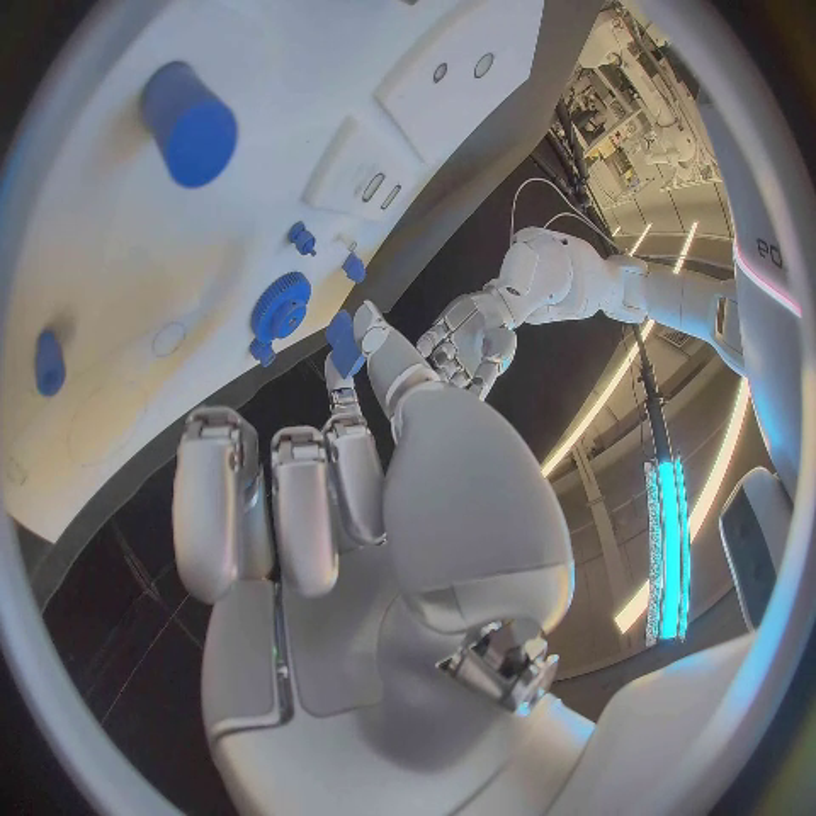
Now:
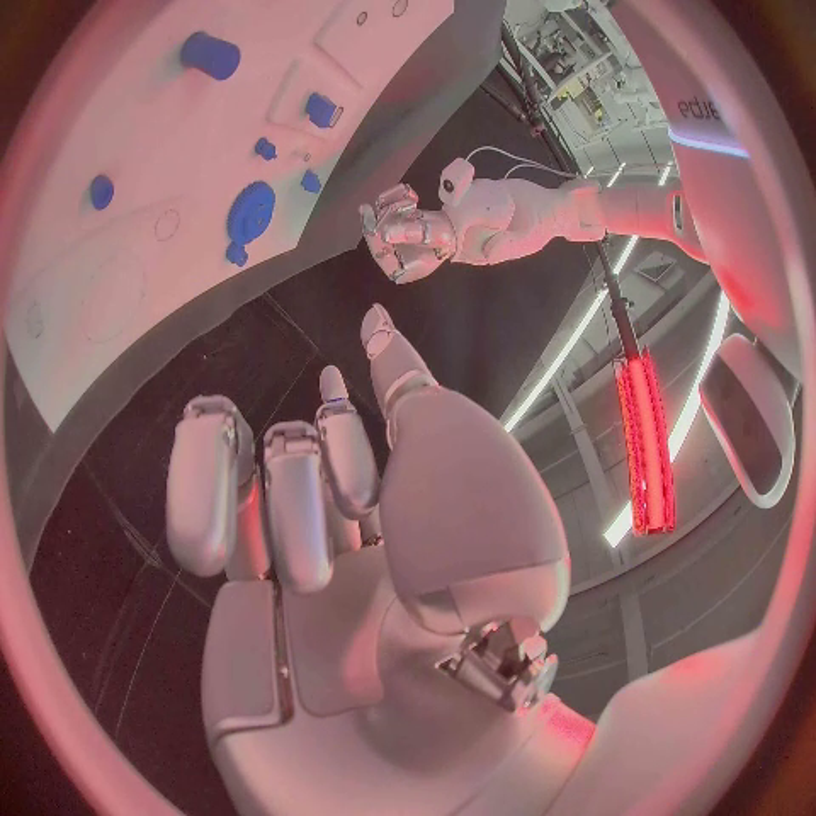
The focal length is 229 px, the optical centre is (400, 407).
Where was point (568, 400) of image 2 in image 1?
[587, 468]
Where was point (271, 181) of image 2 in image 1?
[307, 271]
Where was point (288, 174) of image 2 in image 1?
[327, 262]
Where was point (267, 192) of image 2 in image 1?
[302, 284]
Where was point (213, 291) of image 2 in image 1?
[234, 382]
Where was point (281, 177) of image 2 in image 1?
[319, 266]
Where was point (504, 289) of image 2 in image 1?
[533, 363]
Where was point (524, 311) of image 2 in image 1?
[552, 386]
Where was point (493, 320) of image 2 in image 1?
[521, 393]
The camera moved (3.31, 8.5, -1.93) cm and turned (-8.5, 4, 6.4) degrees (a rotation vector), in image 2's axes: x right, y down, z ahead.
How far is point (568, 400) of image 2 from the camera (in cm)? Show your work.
In image 1: (587, 468)
Lens distortion: too large to triangulate
Estimated depth: about 226.9 cm
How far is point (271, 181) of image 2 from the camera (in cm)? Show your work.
In image 1: (307, 271)
Lens distortion: too large to triangulate
Estimated depth: about 17.9 cm
